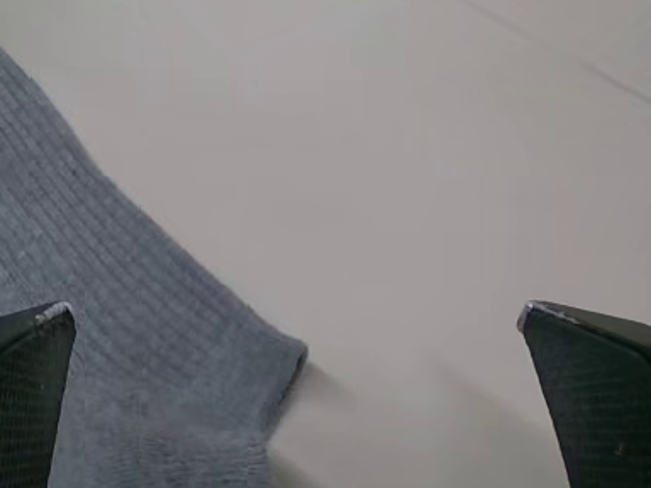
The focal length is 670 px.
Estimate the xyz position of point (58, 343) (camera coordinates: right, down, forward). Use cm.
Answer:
(-3.9, 1.5, 9.3)

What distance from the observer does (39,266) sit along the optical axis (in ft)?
0.483

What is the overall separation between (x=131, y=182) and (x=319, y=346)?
0.222ft

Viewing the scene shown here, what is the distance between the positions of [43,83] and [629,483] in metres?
0.176

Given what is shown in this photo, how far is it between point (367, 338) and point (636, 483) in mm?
87

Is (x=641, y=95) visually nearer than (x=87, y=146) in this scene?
No

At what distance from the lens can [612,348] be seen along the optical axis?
8.3cm

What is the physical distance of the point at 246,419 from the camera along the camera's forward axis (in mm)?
142

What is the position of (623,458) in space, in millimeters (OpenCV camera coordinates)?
(34, 25, 80)

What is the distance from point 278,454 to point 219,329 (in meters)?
0.032

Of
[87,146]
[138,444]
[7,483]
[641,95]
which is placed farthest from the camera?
[641,95]

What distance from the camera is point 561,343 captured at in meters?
0.096

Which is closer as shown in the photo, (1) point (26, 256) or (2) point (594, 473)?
(2) point (594, 473)

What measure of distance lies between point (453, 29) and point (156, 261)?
13.7 centimetres

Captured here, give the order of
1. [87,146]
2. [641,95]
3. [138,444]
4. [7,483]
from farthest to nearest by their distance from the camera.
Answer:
[641,95], [87,146], [138,444], [7,483]

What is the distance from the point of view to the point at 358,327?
16.2cm

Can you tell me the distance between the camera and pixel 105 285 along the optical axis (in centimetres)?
15.0

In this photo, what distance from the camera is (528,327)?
0.108 m

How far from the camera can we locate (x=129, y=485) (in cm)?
12.4

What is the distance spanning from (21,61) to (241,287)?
9.9 cm

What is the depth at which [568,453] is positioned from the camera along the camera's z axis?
0.094 metres

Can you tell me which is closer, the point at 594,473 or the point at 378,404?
the point at 594,473

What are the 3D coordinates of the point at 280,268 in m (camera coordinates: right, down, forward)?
(-0.012, 0.006, 0.168)
